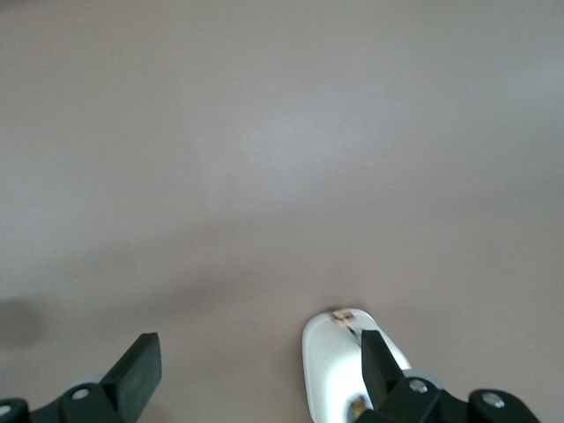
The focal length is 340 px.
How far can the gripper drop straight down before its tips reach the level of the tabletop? around 42.3 cm
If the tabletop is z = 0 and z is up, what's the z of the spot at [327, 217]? around 0.0 cm
